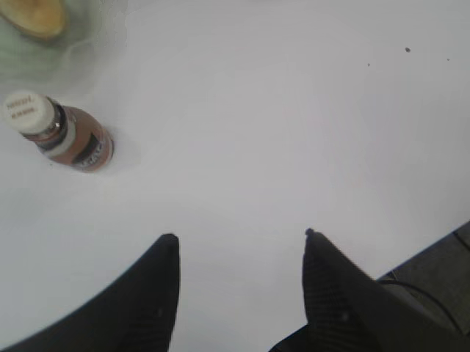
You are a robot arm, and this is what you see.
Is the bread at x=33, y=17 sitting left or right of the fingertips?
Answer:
Left.
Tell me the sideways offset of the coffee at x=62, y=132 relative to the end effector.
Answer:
Left by 14.7 centimeters.
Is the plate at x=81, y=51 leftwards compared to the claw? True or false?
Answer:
True.
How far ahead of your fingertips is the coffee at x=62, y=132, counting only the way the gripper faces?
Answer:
18.9 centimeters.
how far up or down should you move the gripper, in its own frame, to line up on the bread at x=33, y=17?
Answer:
Up by 8.0 centimeters.
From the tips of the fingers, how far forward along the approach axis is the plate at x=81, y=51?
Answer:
35.7 centimeters.
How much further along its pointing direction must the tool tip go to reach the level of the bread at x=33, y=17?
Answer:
30.8 centimeters.
